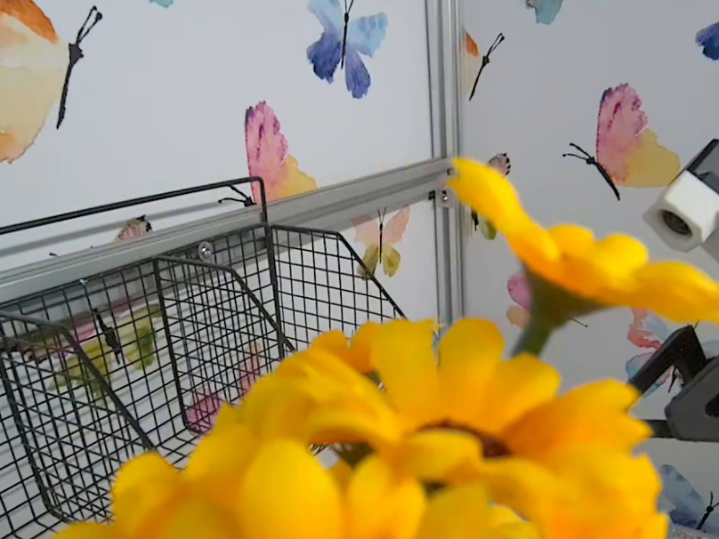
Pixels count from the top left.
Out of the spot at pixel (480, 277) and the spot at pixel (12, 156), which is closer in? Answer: The spot at pixel (12, 156).
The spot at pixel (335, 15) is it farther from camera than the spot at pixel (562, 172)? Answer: Nope.
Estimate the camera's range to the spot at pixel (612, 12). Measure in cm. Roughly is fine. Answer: 66 centimeters.
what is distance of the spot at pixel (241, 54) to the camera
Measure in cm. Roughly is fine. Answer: 53 centimeters.
